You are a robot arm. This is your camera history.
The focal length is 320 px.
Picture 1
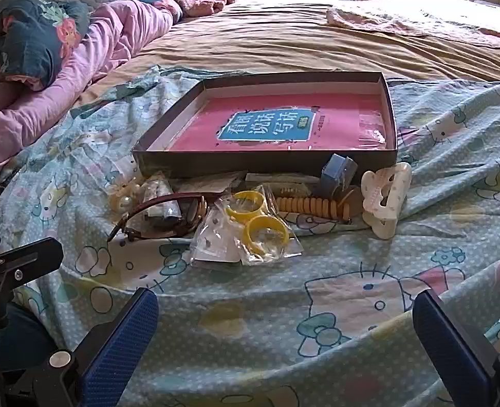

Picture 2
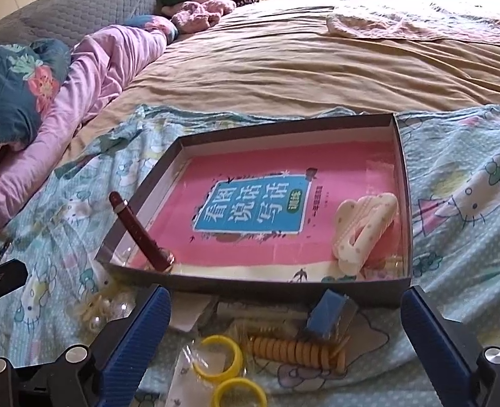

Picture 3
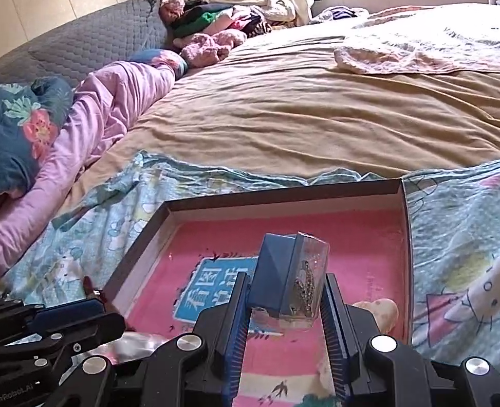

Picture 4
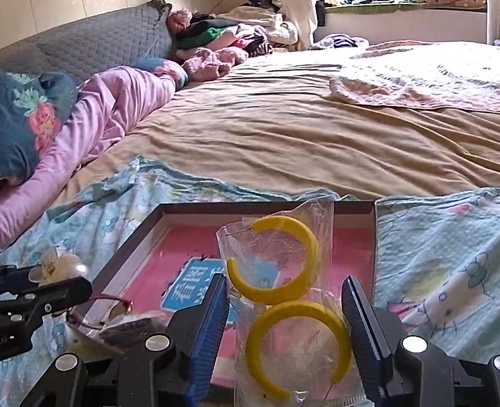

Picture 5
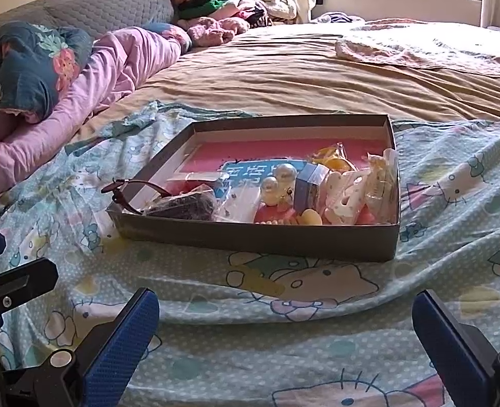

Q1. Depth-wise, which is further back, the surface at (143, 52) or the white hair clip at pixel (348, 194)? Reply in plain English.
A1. The surface at (143, 52) is further away.

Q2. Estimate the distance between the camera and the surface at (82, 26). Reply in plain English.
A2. Looks like 1.363 m.

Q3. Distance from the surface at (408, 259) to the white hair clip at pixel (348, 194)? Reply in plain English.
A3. I get 0.083 m.

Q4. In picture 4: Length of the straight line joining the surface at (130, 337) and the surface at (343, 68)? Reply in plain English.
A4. The distance is about 1.108 m.

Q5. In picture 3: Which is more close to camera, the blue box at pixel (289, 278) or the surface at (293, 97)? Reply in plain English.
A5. The blue box at pixel (289, 278), I think.

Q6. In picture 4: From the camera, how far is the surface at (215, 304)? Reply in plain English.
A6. About 0.102 m from the camera.

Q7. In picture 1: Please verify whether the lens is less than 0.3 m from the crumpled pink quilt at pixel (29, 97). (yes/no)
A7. No

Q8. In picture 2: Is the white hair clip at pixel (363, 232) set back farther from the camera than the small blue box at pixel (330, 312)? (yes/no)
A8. Yes

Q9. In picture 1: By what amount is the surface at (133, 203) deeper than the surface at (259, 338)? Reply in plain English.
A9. Around 0.140 m deeper.

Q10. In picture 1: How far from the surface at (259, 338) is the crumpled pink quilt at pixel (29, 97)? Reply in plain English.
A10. That's roughly 0.758 m.

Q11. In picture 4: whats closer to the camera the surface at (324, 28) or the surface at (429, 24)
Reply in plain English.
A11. That's the surface at (429, 24).

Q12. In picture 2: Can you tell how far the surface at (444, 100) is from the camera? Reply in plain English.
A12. It's roughly 0.381 m from the lens.

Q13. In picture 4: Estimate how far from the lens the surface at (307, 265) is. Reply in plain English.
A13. Roughly 0.110 m from the viewpoint.

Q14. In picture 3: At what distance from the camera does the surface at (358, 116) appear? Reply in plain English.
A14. Somewhere near 0.499 m.

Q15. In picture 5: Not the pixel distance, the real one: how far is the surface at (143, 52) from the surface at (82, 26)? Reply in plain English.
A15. My estimate is 0.744 m.

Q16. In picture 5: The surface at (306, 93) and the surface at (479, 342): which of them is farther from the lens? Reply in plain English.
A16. It would be the surface at (306, 93).

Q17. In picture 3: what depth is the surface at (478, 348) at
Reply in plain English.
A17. Around 0.162 m.

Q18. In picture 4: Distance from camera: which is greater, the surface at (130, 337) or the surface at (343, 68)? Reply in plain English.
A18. Farther: the surface at (343, 68)

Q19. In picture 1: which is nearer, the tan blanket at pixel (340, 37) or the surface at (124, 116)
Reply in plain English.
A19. The surface at (124, 116) is closer to the camera.

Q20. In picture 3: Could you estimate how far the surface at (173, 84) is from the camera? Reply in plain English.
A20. It's 1.287 m away.

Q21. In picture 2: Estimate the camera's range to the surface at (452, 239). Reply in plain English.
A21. Close to 0.231 m.

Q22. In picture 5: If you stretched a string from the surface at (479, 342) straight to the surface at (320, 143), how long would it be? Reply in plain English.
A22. It's about 0.379 m.

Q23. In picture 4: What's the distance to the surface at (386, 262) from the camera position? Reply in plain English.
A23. Somewhere near 0.297 m.

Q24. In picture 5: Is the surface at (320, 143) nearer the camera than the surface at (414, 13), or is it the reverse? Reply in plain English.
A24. It's the surface at (320, 143).

